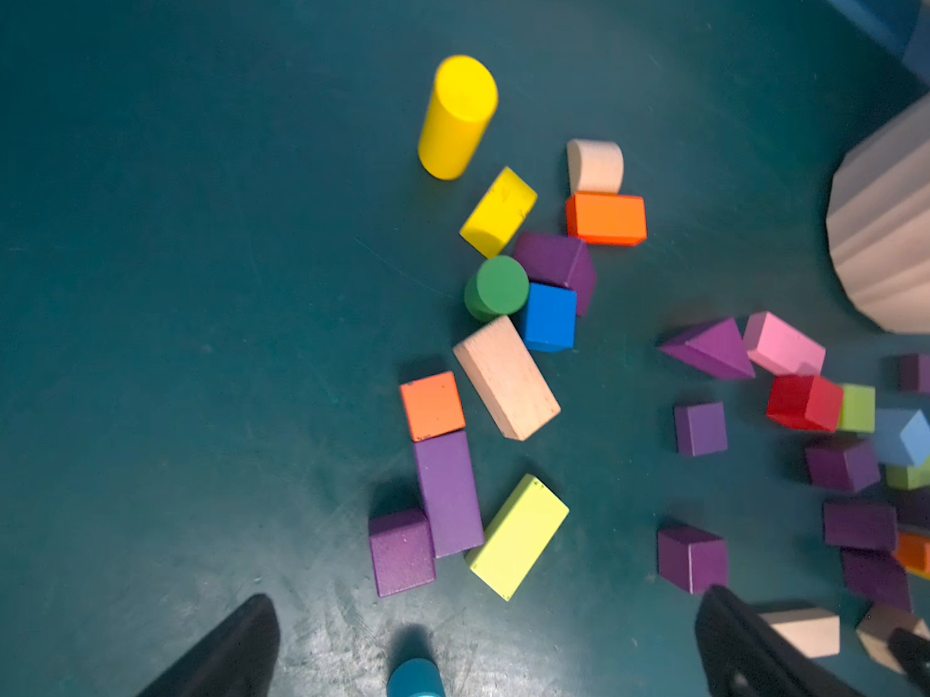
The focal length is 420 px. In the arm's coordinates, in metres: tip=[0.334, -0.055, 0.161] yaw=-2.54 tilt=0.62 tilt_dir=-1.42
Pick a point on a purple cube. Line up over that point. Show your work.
Purple cube: at (401, 552)
Going straight down, the gripper lands at: (404, 480)
Error right in the picture: about -0.004 m
Error up in the picture: about -0.027 m
Picture right, in the arm's axes = (cos(yaw), sin(yaw)) = (cos(-2.54), sin(-2.54)) = (-0.824, -0.566)
Picture up, in the arm's axes = (-sin(yaw), cos(yaw)) = (0.566, -0.824)
Move = error right * picture right + error up * picture up = -0.004 * (-0.824, -0.566) + (-0.027) * (0.566, -0.824) = (-0.012, 0.025) m
Goal = tip + move = (0.334, -0.055) + (-0.012, 0.025) = (0.322, -0.030) m
Length of the move = sqrt((-0.012)^2 + 0.025^2) = 0.028 m
Lined up before moving (within 0.02 m)? 0.028 >= 0.02, so no
